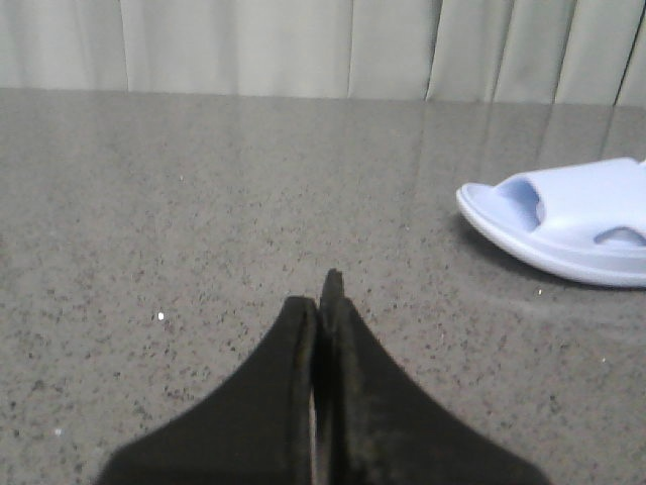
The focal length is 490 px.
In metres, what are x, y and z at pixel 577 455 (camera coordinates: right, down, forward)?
(0.105, 0.097, 0.206)

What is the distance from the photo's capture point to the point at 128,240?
0.345 m

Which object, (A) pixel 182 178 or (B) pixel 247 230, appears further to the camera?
(A) pixel 182 178

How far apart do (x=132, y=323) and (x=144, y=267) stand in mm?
56

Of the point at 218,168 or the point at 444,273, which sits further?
the point at 218,168

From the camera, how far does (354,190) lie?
1.433 feet

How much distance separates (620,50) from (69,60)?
78.4 cm

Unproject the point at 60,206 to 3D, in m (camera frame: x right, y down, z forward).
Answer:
(-0.205, -0.010, 0.388)

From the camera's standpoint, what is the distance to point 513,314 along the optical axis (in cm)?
28.8

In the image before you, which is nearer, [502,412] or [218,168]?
[502,412]

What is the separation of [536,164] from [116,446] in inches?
18.08

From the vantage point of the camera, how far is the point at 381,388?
0.248 feet

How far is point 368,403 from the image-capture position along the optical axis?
0.071 metres

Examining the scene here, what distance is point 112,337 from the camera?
25.8cm

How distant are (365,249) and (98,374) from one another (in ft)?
0.602

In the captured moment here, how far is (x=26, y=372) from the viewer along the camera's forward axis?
0.236m

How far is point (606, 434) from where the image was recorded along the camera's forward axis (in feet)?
0.707

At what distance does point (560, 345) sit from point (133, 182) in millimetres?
352

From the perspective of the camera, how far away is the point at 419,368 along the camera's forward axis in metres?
0.247

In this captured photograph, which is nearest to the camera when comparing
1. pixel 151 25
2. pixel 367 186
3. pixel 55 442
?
pixel 55 442

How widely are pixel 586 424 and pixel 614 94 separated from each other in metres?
0.685

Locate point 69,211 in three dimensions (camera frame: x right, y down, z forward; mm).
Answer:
(-195, -6, 382)

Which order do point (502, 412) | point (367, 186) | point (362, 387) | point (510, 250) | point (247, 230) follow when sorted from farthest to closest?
point (367, 186) > point (247, 230) > point (510, 250) > point (502, 412) > point (362, 387)
